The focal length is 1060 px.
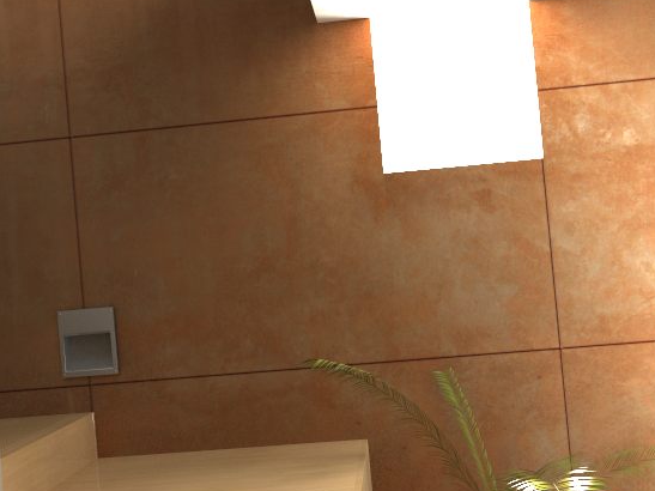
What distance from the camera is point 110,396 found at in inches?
162

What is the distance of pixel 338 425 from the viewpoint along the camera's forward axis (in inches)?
159

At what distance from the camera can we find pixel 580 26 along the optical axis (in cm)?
402

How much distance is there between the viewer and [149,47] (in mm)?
4116

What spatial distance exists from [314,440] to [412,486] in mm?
408

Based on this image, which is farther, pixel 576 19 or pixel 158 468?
pixel 576 19

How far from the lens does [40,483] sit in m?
3.43

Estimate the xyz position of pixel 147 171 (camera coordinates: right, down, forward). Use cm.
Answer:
(-70, -29, 411)

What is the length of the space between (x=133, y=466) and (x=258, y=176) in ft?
3.87

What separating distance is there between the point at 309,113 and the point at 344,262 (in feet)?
1.93

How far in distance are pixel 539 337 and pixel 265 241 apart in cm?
109

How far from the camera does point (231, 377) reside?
408 centimetres

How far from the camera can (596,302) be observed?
4000 millimetres

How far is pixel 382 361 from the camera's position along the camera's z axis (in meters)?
4.04

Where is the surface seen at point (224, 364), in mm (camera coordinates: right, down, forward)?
(-397, 459, 4080)

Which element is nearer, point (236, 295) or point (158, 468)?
point (158, 468)

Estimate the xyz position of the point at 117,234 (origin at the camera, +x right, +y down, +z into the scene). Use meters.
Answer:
(-0.82, -0.04, 4.11)

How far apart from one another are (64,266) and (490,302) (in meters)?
1.65

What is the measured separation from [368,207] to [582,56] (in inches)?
38.6

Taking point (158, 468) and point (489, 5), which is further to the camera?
point (489, 5)

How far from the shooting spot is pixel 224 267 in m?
4.08
